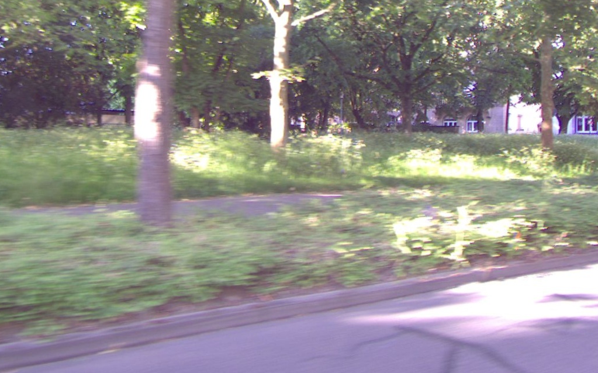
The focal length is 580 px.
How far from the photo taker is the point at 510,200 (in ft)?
27.5

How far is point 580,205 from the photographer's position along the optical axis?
28.2 ft

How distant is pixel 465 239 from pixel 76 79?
71.3ft

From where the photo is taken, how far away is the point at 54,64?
23.6m

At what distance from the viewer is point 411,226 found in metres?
6.99

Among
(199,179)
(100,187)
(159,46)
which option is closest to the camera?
(159,46)

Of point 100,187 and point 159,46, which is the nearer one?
point 159,46

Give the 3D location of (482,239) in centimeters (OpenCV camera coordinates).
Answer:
(214, 59, 719)

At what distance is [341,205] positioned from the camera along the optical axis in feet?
24.6

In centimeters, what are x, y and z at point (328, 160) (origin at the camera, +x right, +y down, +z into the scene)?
(72, -65, 1467)

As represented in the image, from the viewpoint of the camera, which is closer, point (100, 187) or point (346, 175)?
point (100, 187)

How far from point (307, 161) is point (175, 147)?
3.37 metres

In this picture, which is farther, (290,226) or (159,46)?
(290,226)

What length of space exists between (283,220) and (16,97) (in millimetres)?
21098

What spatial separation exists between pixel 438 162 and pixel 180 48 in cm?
833

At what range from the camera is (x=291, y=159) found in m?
13.2

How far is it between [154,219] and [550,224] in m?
5.23

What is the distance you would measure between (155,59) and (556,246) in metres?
5.53

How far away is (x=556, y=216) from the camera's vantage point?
8.06 meters

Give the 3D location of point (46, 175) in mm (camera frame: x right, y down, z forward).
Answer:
(-4384, -163, 9594)

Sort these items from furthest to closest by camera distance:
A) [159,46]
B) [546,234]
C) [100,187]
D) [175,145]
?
1. [175,145]
2. [100,187]
3. [546,234]
4. [159,46]

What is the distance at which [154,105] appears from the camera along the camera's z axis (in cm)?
578

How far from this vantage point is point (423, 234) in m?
6.89
